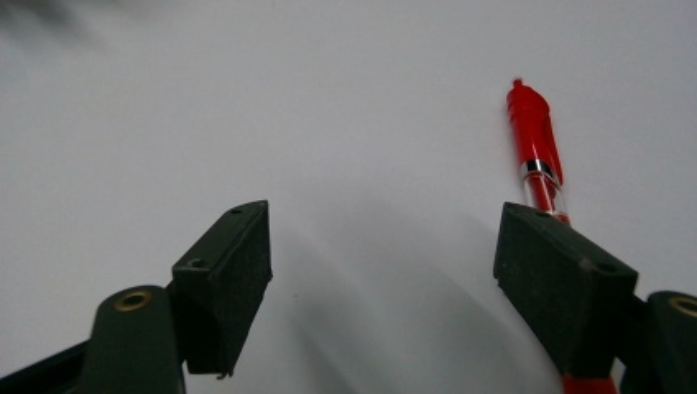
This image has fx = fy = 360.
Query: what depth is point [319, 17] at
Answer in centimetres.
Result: 22.3 centimetres.
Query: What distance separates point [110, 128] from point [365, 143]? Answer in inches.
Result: Roughly 5.0 inches.
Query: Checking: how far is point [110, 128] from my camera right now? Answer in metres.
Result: The camera is 0.176 metres from point [110, 128].
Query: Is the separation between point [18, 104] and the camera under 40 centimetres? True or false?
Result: true
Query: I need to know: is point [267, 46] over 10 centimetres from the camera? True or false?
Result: true
